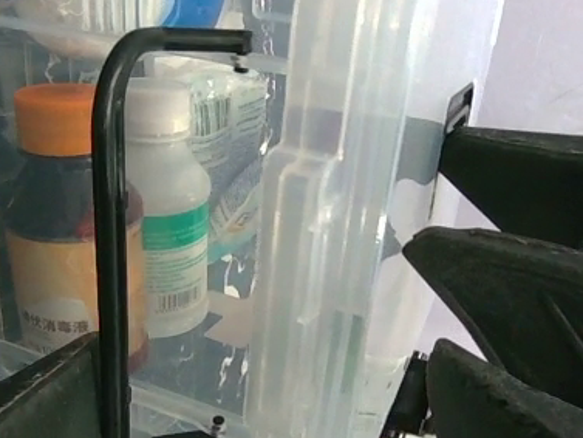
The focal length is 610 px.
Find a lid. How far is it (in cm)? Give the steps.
Location: (54, 112)
Endpoints: (54, 84), (54, 155)
Apparent span = 155 - 84 = 71 px
True span ≈ 2.0 cm
Depth = focal length · true span / apparent span = 610 · 2.0 / 71 = 17.2 cm
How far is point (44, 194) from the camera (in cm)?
17.9
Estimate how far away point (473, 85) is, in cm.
24.3
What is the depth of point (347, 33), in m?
0.116
